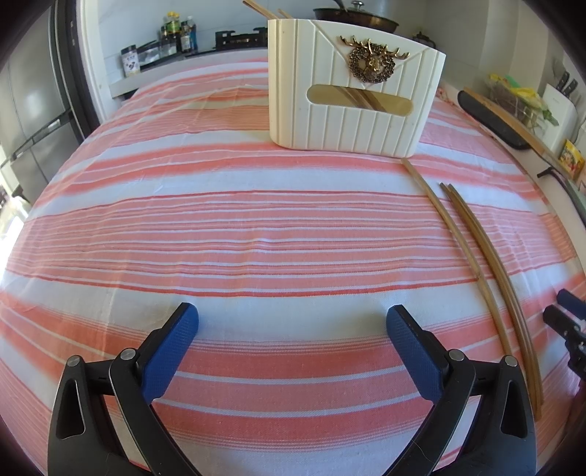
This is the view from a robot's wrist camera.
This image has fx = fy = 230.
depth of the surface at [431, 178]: 18.5 cm.
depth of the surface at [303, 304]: 11.4 cm.
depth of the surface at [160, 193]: 16.1 cm.
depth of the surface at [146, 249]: 13.0 cm.
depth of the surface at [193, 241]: 13.5 cm.
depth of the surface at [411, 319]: 8.7 cm.
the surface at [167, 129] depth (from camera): 23.1 cm.
